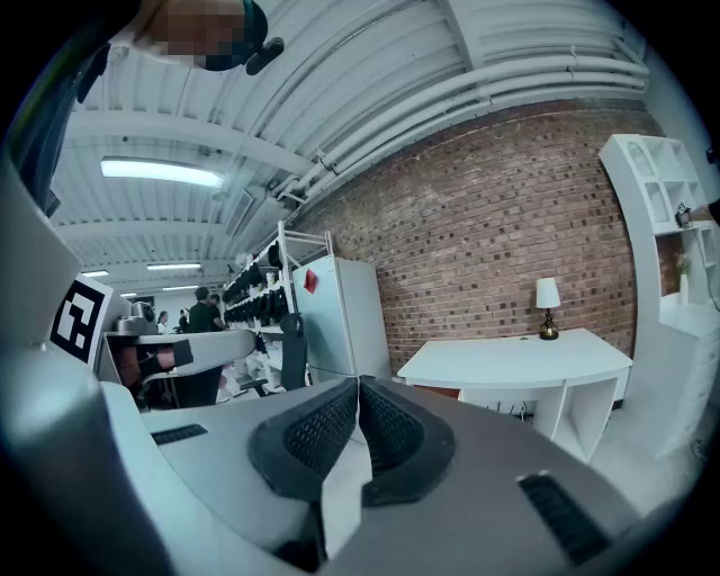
Estimate how far from the lens pixel x=349, y=200 is. Roughly is fine.
Answer: 68 inches, roughly.
Estimate how far from the lens pixel x=368, y=368 is. Roughly is fine.
Answer: 49 inches, roughly.
Estimate how far from the lens pixel x=515, y=349 is. Roughly is fine.
Answer: 31 inches, roughly.
Estimate how far from the lens pixel x=348, y=339 is. Roughly is fine.
Answer: 44 inches, roughly.
Estimate how far from the lens pixel x=465, y=307 is. Roughly is fine.
Answer: 46 inches, roughly.
Estimate how far from the lens pixel x=341, y=332 is. Roughly is fine.
Answer: 43 inches, roughly.
Q: distance between pixel x=465, y=307 and pixel x=341, y=332? Roughly is fine.
Answer: It comes to 37 inches.
Along the viewing direction, how far away is pixel x=480, y=245? Roughly is fine.
Answer: The camera is 42 inches from pixel x=480, y=245.
